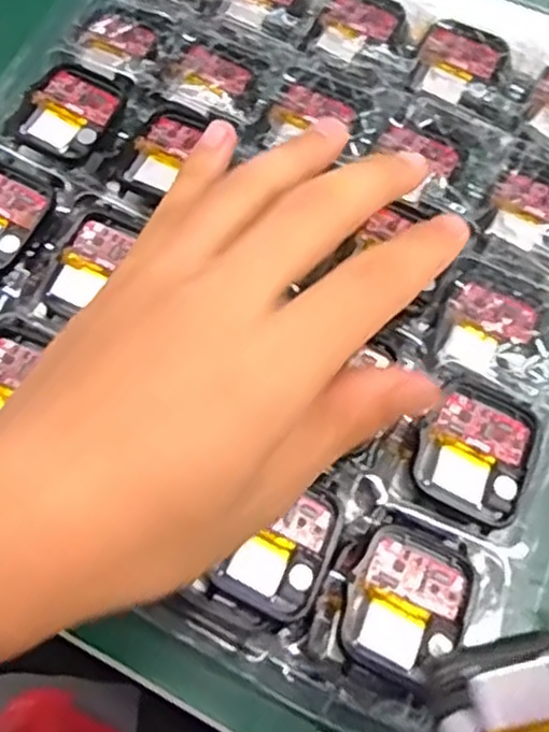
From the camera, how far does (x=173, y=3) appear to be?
328 mm

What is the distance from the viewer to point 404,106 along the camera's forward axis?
0.315 metres

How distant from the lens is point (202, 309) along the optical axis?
20.1cm

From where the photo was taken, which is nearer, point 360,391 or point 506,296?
point 360,391

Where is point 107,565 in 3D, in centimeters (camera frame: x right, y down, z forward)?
(-4.3, 5.0, 20.1)

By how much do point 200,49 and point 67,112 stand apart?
0.067m

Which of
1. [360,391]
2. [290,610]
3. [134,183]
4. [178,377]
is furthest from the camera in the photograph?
[134,183]

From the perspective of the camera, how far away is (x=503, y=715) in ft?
0.617

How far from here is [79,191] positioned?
11.50 inches

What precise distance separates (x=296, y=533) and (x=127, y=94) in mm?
189

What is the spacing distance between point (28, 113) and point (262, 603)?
8.24 inches

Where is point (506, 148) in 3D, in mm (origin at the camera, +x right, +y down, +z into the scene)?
(96, -91, 312)

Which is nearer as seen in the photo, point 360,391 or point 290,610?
point 360,391

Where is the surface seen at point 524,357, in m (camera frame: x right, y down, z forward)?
(0.091, -0.005, 0.288)

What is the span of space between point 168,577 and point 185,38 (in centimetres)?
23.1

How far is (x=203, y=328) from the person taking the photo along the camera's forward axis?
19.8 centimetres

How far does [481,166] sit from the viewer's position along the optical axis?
1.022 ft

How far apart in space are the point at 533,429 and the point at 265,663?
119 millimetres

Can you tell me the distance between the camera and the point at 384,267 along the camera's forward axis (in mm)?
214

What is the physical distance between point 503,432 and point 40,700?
2.701 feet

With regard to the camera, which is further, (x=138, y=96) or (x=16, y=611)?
(x=138, y=96)

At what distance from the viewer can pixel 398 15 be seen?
334mm

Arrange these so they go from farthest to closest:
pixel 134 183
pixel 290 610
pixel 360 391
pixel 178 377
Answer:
pixel 134 183
pixel 290 610
pixel 360 391
pixel 178 377
